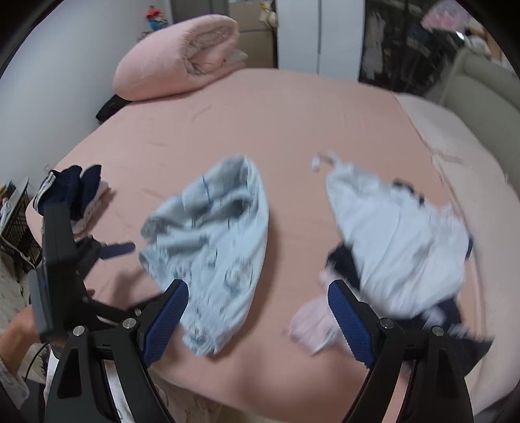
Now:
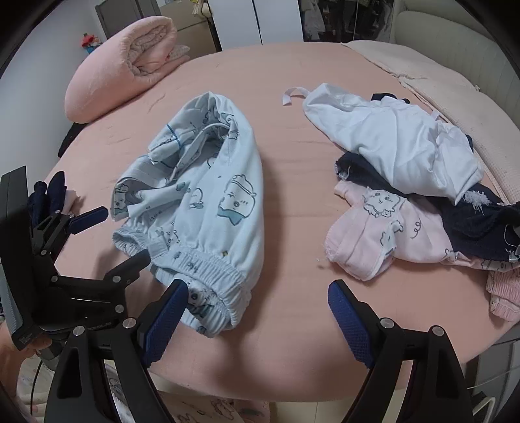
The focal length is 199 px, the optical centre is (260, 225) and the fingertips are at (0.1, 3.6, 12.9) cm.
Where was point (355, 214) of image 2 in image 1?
[320, 306]
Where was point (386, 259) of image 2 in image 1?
[328, 344]
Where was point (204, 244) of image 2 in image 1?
[209, 298]
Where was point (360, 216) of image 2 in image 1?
[322, 310]
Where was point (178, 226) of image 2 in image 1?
[194, 270]
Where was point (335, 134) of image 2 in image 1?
[341, 221]
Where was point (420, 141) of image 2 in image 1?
[404, 259]
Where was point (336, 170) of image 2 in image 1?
[326, 260]
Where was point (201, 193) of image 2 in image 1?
[216, 254]
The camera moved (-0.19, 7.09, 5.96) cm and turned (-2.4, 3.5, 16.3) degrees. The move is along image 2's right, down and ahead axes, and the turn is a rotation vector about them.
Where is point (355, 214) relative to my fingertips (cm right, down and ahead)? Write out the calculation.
In image 1: (320, 306)
Lens distortion: too large to triangulate
Estimated depth ≈ 15.3 cm
Right of the camera ≈ 8.0 cm
Down from the camera ≈ -0.9 cm
From the fingertips = (right, down, depth) − fingertips = (8.0, -0.9, 15.3) − (0.1, 3.6, 12.9) = (7.9, -4.5, 2.4) cm
Would closing now pinch that exact spot? no
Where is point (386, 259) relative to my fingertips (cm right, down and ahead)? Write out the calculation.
In image 1: (328, 344)
Lens distortion: too large to triangulate
Estimated depth ≈ 13.4 cm
Right of the camera ≈ 10.1 cm
Down from the camera ≈ 2.7 cm
From the fingertips = (right, down, depth) − fingertips = (10.1, 2.7, 13.4) − (0.1, 3.6, 12.9) = (10.0, -0.9, 0.5) cm
Would closing now pinch that exact spot? no
